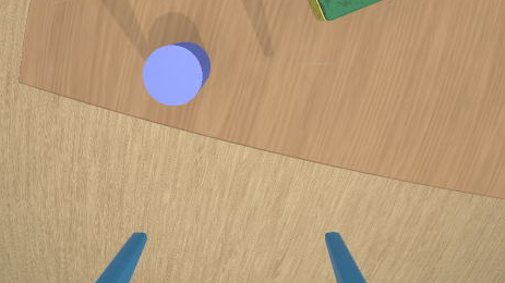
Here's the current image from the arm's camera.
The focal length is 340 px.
[request] what sideways move puts the gripper in line with the cylinder in cm?
[reply] 3.8 centimetres to the left
[request] Which way is the spot at pixel 259,82, left or right of the gripper jaws?
[reply] right
[request] How far sideways must you move the gripper to be aligned with the spot at pixel 292,84 in cm?
[reply] 3.5 centimetres to the right
[request] fingertips to the cylinder, forward component along the tool axis only in cm?
[reply] 8.3 centimetres
[request] How far should I advance the hand so its fingertips are level with the spot at pixel 259,82 in cm?
[reply] 12.9 centimetres
[request] The spot at pixel 292,84: how far in front of the fingers, along the direction the hand points in cm?
[reply] 13.0 centimetres
